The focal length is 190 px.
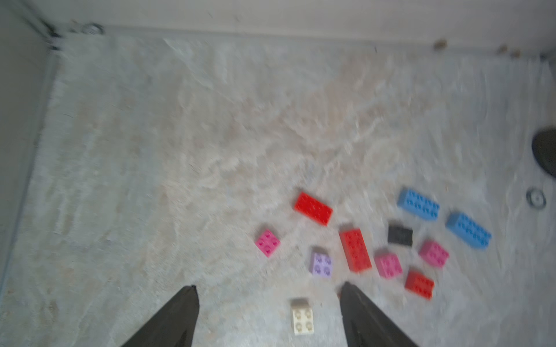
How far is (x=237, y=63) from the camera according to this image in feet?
1.318

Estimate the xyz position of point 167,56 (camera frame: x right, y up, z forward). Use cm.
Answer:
(-20.6, 23.5, 39.1)

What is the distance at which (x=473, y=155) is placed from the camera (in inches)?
15.92

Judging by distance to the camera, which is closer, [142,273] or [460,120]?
[142,273]

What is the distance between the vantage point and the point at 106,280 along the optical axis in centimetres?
30.0

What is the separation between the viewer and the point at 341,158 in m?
0.377

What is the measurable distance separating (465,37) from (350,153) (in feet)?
1.329

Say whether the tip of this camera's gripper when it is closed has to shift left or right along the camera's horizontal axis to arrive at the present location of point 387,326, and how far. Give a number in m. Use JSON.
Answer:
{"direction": "right", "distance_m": 0.039}

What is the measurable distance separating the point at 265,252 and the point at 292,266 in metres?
0.057

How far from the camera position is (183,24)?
1.331 feet

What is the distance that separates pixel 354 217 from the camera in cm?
35.6

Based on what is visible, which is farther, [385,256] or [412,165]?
[412,165]

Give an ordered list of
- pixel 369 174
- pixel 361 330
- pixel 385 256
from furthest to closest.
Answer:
pixel 369 174, pixel 385 256, pixel 361 330

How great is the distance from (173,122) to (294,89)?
0.801 feet

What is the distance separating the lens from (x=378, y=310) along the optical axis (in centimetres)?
7.2

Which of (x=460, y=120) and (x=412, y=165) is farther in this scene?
(x=460, y=120)

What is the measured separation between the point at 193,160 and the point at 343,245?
303mm

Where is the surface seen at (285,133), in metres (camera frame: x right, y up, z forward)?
(0.029, 0.087, 0.378)

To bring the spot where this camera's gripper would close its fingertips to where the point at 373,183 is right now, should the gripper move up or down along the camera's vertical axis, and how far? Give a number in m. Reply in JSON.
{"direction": "up", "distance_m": 0.047}

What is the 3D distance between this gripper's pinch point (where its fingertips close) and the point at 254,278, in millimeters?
246

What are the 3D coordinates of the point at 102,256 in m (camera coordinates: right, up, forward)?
(-0.264, -0.111, 0.306)

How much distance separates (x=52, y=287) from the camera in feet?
0.957

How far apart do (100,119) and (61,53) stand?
15.9 cm

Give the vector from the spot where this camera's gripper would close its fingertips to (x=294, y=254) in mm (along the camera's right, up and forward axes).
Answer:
(42, -67, 238)

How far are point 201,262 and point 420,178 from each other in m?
0.433

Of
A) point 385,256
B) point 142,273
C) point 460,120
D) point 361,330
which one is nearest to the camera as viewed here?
point 361,330

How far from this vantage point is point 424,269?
34.9 centimetres
